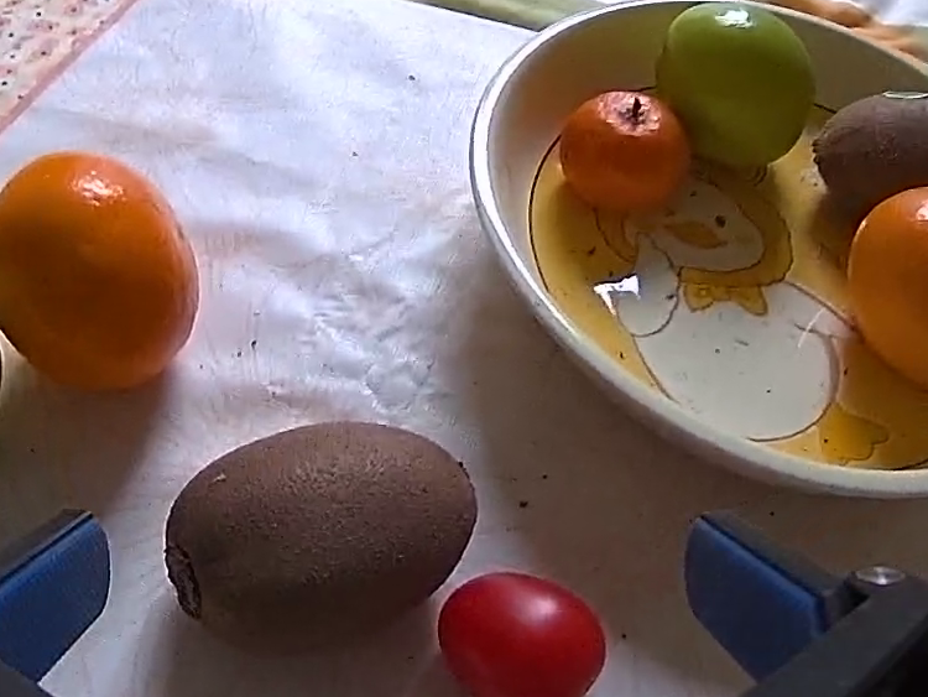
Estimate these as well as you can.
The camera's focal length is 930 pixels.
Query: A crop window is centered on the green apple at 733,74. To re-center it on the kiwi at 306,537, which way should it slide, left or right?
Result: left
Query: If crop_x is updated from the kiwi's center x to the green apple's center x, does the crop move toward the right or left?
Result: right
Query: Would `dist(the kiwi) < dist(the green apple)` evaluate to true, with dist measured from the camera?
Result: yes
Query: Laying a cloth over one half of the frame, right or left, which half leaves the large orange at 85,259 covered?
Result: left
